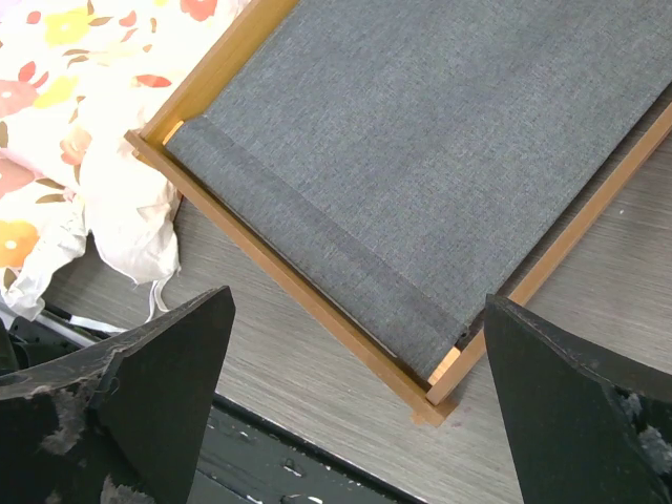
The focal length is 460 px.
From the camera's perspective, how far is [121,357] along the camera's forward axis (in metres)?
0.092

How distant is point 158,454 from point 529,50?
389mm

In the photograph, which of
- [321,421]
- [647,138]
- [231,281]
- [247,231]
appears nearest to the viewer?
[647,138]

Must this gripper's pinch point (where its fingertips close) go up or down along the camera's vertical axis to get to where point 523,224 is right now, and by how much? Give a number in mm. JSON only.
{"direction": "up", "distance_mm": 38}

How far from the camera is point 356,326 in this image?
35.0cm

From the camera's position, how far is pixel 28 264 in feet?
1.753

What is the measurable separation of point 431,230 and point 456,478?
208 millimetres

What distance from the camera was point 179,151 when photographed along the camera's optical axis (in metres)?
0.447

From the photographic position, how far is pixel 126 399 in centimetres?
8.8

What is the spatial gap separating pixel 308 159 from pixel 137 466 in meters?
0.339

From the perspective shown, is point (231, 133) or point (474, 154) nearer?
point (474, 154)

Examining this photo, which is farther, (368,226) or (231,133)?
(231,133)

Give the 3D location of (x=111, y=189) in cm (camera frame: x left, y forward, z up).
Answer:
(22.9, 47.8, 6.4)

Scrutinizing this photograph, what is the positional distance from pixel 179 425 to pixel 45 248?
514mm

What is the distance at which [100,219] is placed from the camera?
0.473m

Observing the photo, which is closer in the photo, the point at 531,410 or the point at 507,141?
the point at 531,410

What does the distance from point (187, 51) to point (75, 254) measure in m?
0.262

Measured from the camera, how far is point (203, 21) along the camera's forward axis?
49.7 centimetres

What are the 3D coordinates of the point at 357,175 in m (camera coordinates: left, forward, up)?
(-0.019, 0.388, 0.065)

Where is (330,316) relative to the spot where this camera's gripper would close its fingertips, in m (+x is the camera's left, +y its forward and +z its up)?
(0.010, 0.170, -0.028)

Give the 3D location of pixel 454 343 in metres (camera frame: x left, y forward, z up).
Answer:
(-0.085, 0.319, -0.066)

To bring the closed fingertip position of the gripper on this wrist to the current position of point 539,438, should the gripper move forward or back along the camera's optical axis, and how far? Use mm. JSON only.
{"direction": "back", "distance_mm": 48}

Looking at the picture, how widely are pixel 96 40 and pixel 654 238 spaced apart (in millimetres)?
640

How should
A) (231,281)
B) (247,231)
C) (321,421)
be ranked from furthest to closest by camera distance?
1. (231,281)
2. (321,421)
3. (247,231)

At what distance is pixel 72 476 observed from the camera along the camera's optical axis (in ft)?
0.240

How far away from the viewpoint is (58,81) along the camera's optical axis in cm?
55.5

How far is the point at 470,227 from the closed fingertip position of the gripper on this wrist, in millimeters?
222
